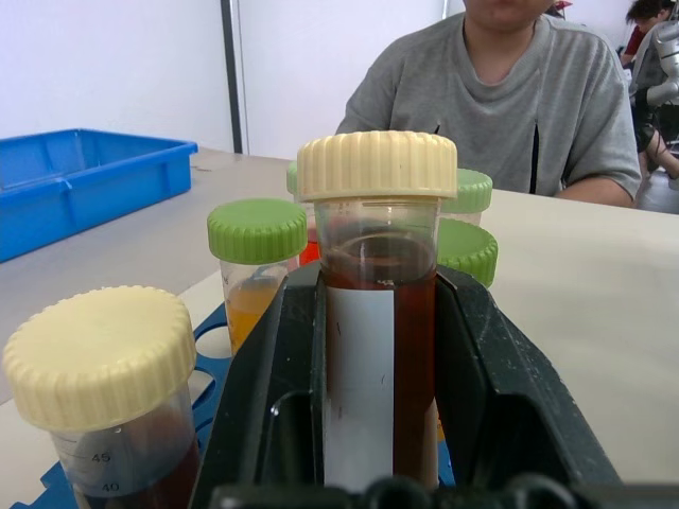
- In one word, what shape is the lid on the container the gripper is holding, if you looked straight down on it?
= Round
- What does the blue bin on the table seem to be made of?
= Plastic
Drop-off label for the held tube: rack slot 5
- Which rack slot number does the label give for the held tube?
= The label gives rack slot 5.
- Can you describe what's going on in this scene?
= A black gripper is holding a clear tube of dark reddish-brown liquid with a cream-colored cap. More capped tubes, some with green lids, stand around it in a blue rack on a pale table. A person in a gray shirt sits across the table, and a blue bin is off to the left.
- How far would I have to move to get from pixel (x=245, y=356) to pixel (x=75, y=320) in a straight line? (Unit: inches) Just the number.
= 2.0
- How much more distant from the viewpoint is pixel (x=75, y=320) than pixel (x=245, y=356)? (Unit: inches) Just the number.
= 1.0
